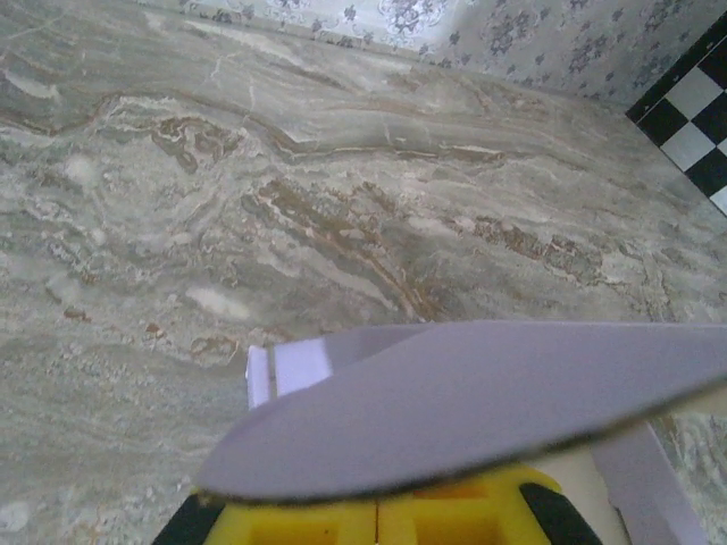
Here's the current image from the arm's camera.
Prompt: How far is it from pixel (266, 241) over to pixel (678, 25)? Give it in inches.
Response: 21.8

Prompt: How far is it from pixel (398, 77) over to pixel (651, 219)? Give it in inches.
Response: 11.0

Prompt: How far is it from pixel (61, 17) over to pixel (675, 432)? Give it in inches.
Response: 19.8

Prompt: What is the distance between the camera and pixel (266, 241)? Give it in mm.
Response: 263

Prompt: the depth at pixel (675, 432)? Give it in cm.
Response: 29.4

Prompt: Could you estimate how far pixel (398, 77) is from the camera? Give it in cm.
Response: 40.8

